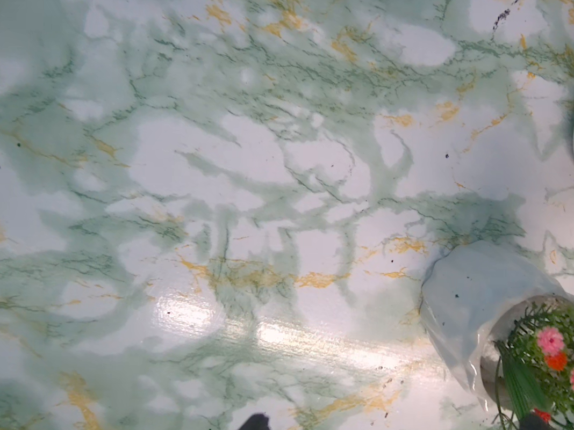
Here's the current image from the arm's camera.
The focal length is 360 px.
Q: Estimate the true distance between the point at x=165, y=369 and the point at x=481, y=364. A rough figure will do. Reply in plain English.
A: Going straight from the point at x=165, y=369 to the point at x=481, y=364 covers 8 in.
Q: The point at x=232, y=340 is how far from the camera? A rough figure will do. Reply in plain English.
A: Looking through the camera, the point at x=232, y=340 is about 10 in away.
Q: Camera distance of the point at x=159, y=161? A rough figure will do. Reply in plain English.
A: The range from the camera to the point at x=159, y=161 is 10 in.
